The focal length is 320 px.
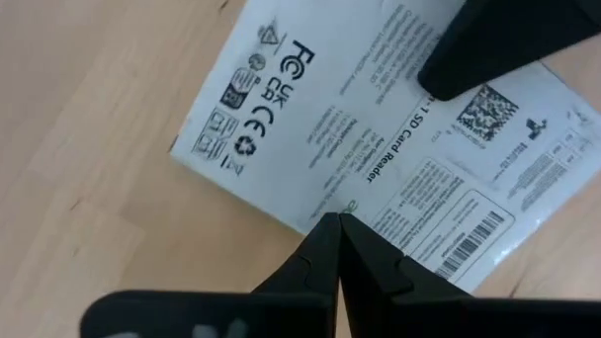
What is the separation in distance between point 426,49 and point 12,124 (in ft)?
0.458

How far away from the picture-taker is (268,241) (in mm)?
119

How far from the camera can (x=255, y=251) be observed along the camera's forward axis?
118 millimetres

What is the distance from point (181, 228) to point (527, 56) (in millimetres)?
116

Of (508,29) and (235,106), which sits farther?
(235,106)

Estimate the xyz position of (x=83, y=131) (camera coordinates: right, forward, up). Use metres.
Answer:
(-0.075, 0.110, 0.013)

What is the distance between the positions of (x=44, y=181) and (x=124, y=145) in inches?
1.11

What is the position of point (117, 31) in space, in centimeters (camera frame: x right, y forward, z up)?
(-6.5, 11.3, 4.9)

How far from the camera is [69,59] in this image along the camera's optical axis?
0.110 meters

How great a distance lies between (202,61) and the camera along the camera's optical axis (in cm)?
11.7

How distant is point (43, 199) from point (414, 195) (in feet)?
0.425

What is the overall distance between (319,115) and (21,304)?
119 mm

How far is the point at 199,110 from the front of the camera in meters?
0.111

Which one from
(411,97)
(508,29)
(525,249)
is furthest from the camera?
(525,249)

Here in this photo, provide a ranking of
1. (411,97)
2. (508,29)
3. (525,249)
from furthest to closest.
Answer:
(525,249) → (411,97) → (508,29)

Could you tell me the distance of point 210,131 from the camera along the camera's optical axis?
112 millimetres

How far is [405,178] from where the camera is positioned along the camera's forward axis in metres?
0.115

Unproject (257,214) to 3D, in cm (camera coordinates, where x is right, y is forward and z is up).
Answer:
(-1.6, 11.9, -1.7)

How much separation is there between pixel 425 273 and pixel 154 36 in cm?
11.6

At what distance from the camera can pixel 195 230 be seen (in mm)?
115

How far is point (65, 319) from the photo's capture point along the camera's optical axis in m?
0.107

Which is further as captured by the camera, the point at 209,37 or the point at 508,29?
the point at 209,37

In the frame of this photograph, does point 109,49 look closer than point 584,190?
Yes
